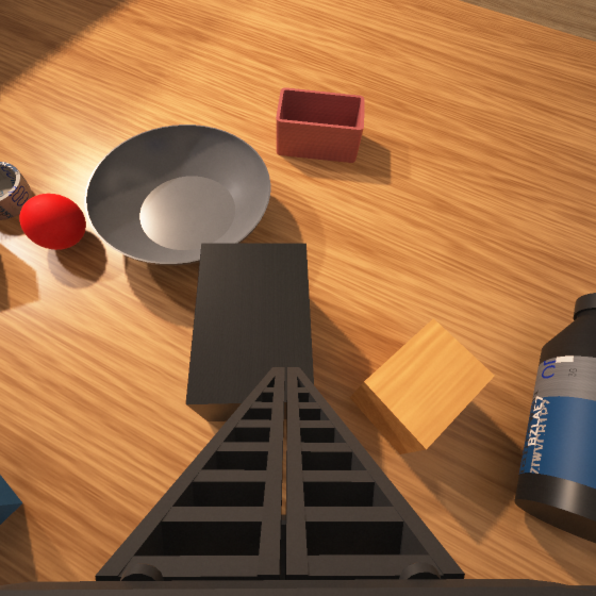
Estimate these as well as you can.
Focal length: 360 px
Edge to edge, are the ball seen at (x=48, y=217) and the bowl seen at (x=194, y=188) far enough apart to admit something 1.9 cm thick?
nope
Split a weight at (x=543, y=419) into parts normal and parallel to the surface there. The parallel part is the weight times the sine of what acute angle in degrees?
approximately 80 deg
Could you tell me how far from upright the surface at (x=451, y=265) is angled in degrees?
approximately 90 deg
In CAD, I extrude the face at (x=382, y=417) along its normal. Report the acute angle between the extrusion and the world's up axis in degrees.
approximately 90 deg
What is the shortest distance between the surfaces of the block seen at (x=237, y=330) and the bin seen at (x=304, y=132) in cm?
approximately 14.4 cm
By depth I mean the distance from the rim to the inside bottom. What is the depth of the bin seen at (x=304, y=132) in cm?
approximately 3.5 cm
